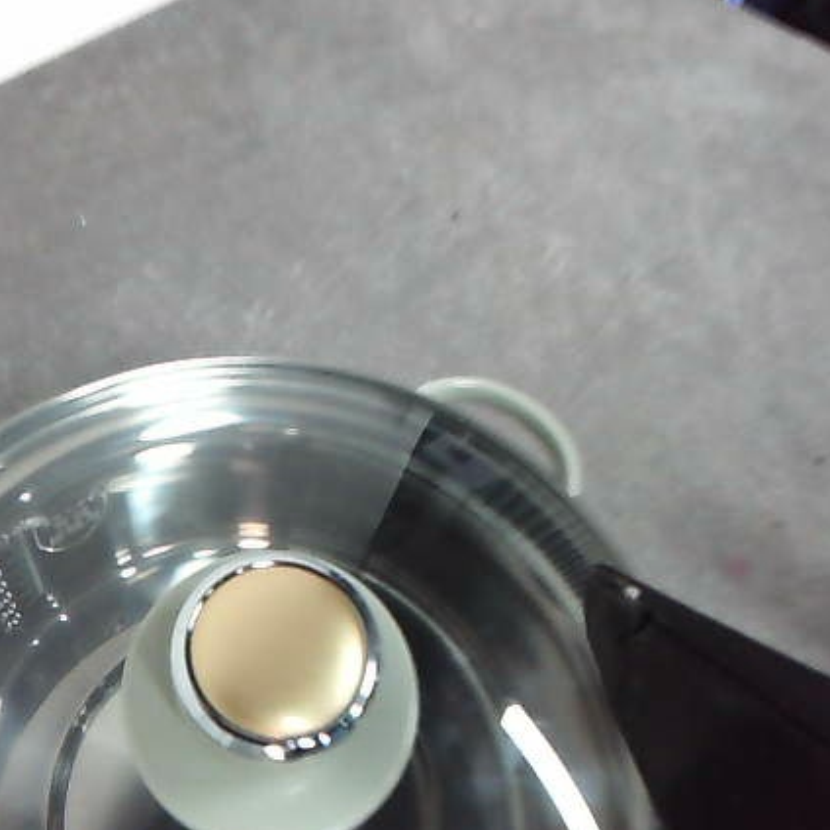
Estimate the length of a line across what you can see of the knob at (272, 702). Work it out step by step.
Real span ≈ 7.2 cm
Edge pixels: (122, 702), (415, 702)
Span in the image = 415 − 122 = 293 px
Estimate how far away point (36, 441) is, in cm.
28.2
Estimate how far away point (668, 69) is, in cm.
65.6
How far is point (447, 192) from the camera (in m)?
0.567
